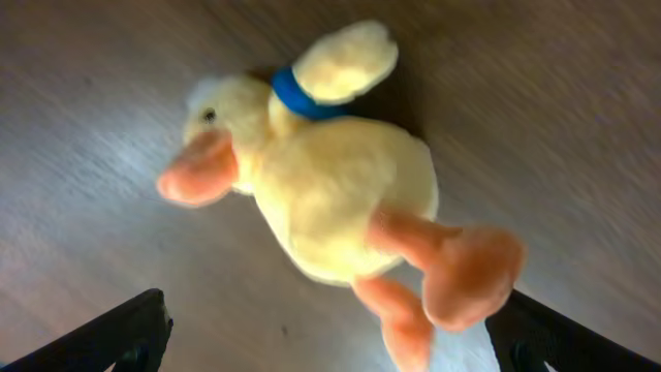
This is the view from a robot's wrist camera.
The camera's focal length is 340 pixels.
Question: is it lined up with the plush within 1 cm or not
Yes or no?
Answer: no

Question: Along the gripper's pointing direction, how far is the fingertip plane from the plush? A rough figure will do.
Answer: 4 cm

